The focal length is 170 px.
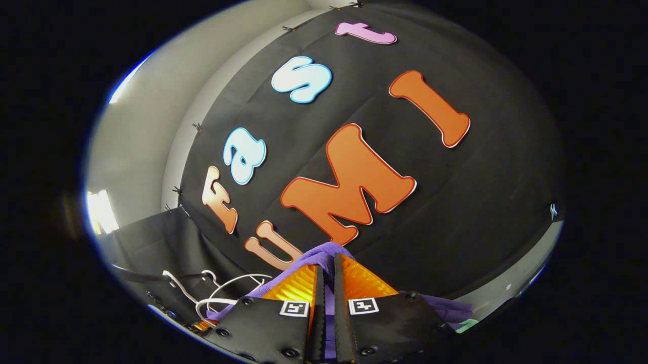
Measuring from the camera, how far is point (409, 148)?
1.336 ft

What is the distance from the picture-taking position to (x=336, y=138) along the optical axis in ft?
1.475

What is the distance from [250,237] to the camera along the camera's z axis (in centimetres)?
56.7

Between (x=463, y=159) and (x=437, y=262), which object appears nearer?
(x=463, y=159)

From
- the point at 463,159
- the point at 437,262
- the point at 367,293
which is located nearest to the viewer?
the point at 367,293

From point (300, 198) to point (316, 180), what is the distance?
0.265 feet

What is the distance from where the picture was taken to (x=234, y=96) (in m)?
0.535

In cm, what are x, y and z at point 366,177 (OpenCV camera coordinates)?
(11.3, -2.8, 44.6)

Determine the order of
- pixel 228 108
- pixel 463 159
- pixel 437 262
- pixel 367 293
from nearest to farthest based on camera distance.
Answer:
pixel 367 293, pixel 463 159, pixel 437 262, pixel 228 108

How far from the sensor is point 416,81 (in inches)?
14.17

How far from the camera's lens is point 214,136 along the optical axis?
0.567 metres

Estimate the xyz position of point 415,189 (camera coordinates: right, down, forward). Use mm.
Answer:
(262, 13, 422)

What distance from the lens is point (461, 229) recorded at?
0.408m

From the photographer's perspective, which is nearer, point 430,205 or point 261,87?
point 430,205

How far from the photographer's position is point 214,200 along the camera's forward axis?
574 mm

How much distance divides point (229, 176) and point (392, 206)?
1.949ft

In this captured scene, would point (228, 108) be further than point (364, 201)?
Yes

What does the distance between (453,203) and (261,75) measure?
91.4cm

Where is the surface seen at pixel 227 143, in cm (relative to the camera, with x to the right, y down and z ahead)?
(-40.2, -19.5, 55.1)

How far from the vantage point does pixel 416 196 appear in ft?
1.395

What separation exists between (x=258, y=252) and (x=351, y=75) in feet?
2.782

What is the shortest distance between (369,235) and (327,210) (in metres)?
0.161

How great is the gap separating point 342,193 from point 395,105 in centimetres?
34.6
